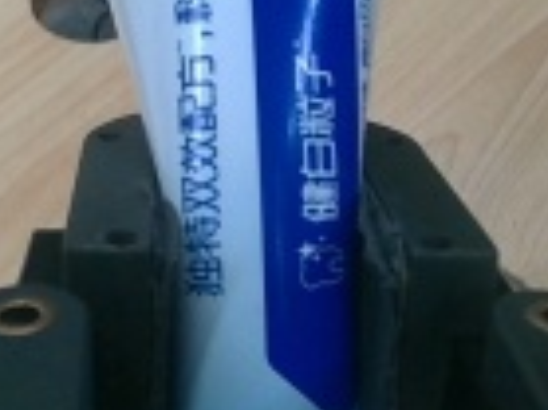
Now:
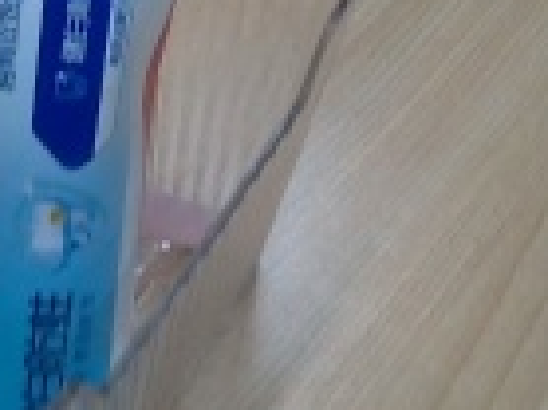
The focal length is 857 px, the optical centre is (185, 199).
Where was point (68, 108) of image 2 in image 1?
moved
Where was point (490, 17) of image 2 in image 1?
out of view
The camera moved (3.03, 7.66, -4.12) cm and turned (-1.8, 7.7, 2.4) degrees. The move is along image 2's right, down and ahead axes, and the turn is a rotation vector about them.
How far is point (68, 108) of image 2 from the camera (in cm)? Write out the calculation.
Match in image 1: it moved, so can't triangulate
Depth by eye ≈ 14.0 cm
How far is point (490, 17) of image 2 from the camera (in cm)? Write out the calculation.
Match in image 1: out of view, so can't triangulate
Depth by eye ≈ 29.4 cm
